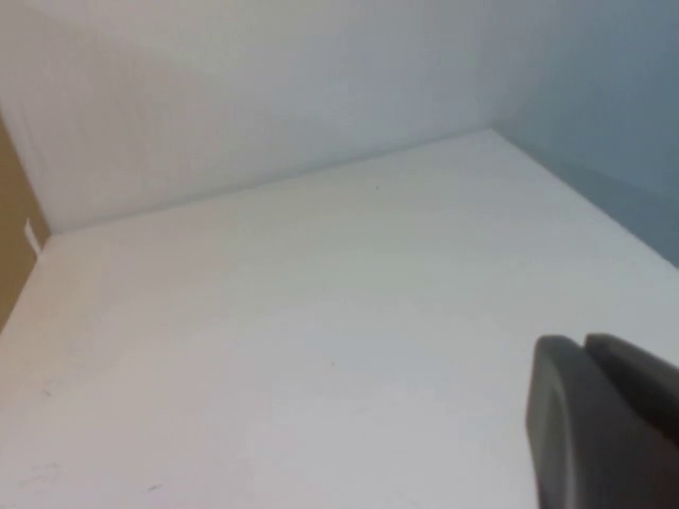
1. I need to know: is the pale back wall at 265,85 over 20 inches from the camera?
yes
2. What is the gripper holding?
Nothing visible
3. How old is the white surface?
Can't tell from the photo
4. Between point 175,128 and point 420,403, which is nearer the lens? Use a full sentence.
Between point 420,403 and point 175,128, the lens is nearest to point 420,403.
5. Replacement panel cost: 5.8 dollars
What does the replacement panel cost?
The replacement panel costs 5.8 dollars.
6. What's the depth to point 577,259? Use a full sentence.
The scene depth at point 577,259 is 20.8 inches.
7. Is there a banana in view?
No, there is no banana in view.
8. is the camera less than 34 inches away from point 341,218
yes
